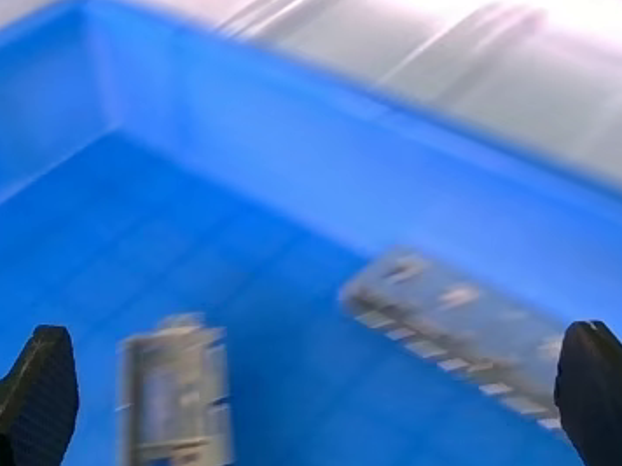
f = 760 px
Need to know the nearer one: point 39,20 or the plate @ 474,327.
The plate @ 474,327.

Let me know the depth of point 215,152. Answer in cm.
Roughly 35.5 centimetres.

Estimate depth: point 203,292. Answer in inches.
Roughly 12.2 inches.

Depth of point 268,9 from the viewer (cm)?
Roughly 49.6 centimetres.

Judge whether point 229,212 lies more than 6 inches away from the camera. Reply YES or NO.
YES.

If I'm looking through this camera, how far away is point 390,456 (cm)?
Roughly 25.3 centimetres.

